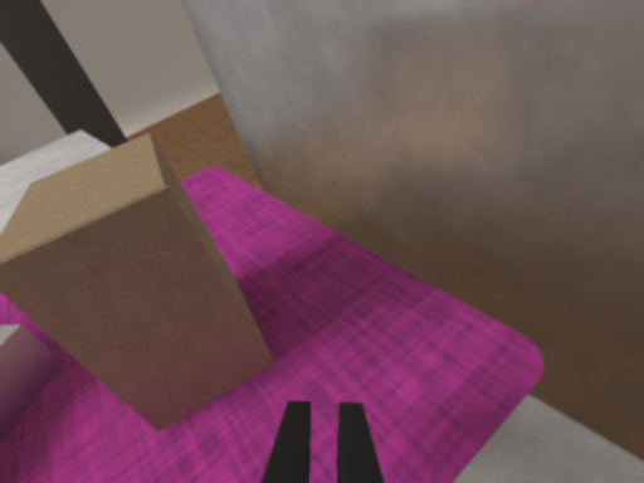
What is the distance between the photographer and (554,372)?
554mm

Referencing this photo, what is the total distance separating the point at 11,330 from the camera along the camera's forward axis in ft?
0.566

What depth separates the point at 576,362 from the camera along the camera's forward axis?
0.508 meters

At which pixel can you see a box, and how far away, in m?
[131, 283], 0.112 m

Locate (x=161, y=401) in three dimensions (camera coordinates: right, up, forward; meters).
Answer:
(-0.059, -0.059, 0.137)

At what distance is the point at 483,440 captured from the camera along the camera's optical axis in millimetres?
111

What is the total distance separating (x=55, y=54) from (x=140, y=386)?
1415 mm

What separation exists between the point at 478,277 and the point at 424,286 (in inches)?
17.16

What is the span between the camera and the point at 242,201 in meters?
0.278

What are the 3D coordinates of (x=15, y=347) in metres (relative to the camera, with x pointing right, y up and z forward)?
(-0.141, -0.049, 0.171)

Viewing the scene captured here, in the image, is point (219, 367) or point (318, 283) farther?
point (318, 283)

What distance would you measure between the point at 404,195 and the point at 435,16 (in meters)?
0.253

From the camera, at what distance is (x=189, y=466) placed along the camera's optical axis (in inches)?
5.13

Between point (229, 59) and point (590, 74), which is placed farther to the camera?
point (229, 59)

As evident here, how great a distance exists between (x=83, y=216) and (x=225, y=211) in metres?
0.172

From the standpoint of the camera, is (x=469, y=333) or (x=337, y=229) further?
(x=337, y=229)

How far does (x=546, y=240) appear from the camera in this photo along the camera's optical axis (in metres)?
0.432

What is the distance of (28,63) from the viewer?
1.115 meters
